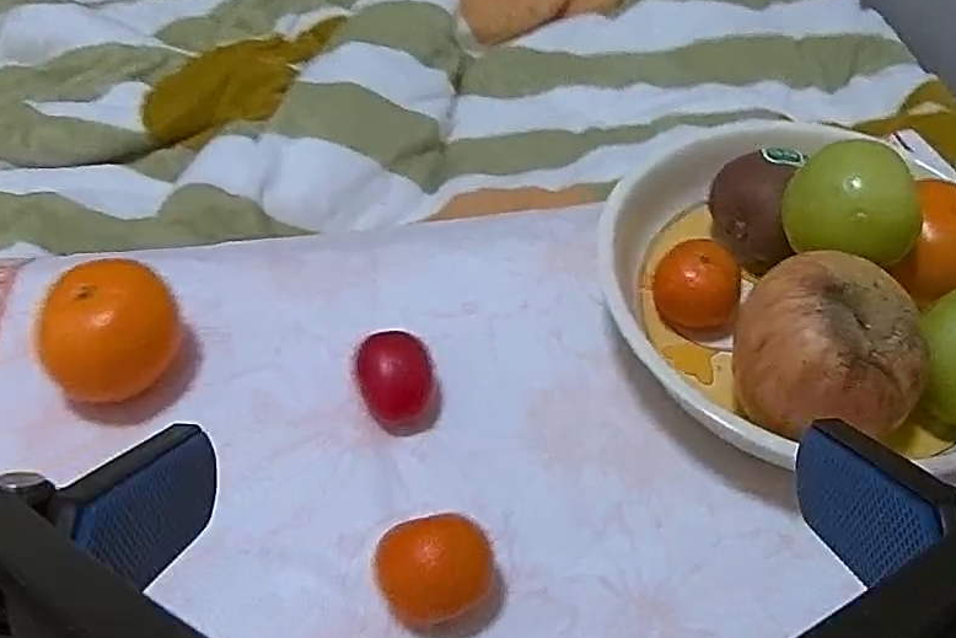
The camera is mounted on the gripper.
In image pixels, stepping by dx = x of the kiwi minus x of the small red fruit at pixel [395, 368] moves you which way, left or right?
right
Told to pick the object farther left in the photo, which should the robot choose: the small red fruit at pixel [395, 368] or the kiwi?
the small red fruit
